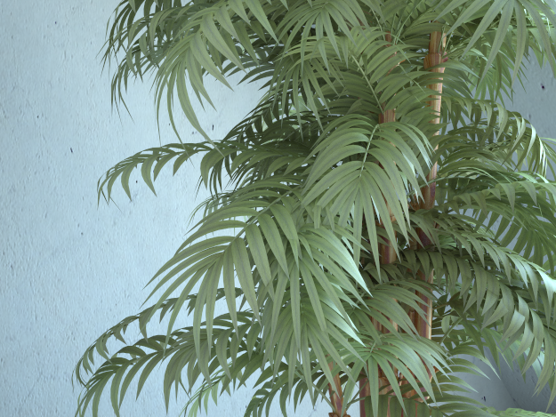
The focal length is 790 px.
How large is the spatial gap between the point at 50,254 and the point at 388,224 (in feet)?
4.25

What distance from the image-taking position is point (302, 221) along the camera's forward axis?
985 mm

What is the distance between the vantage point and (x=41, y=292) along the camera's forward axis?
2.02 m

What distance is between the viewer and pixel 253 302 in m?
0.88

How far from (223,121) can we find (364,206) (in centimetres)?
145

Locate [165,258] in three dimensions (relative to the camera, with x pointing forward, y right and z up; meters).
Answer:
(2.25, -0.32, -0.14)

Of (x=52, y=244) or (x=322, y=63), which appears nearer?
(x=322, y=63)

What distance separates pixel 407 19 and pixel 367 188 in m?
0.38

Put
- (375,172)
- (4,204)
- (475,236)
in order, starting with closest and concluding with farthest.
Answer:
(375,172)
(475,236)
(4,204)

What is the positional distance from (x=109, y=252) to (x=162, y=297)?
1.29 meters

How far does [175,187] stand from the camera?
7.44 feet

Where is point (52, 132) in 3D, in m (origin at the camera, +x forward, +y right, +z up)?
(2.03, -0.59, 0.20)

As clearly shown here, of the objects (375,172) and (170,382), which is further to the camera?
(170,382)

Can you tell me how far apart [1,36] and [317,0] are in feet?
3.72

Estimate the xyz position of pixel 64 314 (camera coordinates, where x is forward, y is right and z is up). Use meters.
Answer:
(2.06, -0.56, -0.28)

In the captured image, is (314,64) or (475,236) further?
(475,236)

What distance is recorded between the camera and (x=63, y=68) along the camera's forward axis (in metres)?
2.04

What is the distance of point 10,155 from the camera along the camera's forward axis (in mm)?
1959

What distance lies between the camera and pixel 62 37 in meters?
2.04

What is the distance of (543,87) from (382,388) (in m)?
1.21

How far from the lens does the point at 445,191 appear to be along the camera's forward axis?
1.29 meters

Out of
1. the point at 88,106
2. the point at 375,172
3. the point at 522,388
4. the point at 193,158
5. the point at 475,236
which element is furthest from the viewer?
the point at 522,388

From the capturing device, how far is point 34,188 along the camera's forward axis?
2.00 metres
